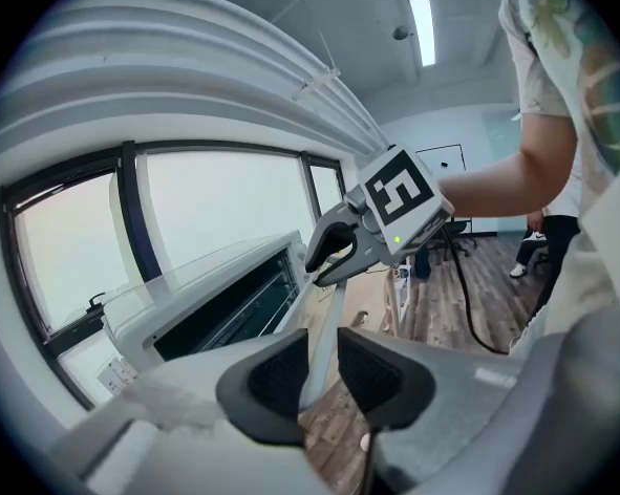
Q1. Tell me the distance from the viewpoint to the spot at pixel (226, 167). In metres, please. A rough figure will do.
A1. Estimated at 1.14m.

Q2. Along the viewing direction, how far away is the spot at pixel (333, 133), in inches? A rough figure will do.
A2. It's roughly 70in from the lens.

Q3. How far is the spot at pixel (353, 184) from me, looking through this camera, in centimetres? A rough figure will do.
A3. Around 244cm.

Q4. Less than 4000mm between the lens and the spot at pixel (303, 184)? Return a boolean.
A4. true

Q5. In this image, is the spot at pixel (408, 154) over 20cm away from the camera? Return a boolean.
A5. false

